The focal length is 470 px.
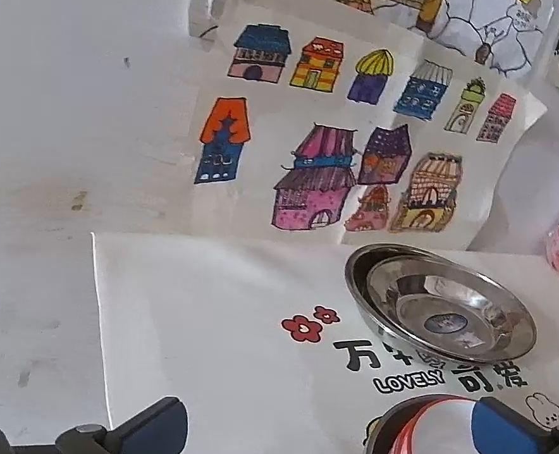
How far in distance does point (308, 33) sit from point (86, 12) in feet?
0.594

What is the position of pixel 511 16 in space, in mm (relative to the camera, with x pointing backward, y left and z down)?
(-425, -237, -233)

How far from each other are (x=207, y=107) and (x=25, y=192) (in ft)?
0.556

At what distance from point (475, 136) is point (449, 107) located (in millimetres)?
58

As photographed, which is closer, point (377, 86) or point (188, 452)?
point (188, 452)

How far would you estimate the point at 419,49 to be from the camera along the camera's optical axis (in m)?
0.411

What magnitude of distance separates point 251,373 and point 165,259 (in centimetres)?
13.6

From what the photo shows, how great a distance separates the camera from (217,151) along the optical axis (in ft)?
1.340

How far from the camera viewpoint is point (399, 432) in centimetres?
21.5

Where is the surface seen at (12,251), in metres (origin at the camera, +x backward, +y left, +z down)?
(-0.380, 0.243, 0.015)

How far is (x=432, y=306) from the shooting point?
41.7 centimetres

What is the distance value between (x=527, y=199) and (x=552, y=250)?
0.294 ft

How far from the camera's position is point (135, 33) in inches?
13.07

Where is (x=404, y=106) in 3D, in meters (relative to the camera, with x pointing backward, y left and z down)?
(-0.440, -0.118, -0.119)

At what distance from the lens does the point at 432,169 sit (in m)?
0.499

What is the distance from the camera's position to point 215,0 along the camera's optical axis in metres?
0.338

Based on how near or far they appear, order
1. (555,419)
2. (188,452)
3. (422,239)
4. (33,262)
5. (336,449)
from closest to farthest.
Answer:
(188,452) < (336,449) < (555,419) < (33,262) < (422,239)

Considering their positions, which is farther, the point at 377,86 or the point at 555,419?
the point at 377,86

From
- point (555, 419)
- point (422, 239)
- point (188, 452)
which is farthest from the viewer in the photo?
point (422, 239)

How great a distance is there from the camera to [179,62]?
356 mm

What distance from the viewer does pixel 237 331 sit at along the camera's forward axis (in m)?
0.338

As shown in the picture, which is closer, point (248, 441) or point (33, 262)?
point (248, 441)

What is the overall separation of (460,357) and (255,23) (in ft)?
0.995
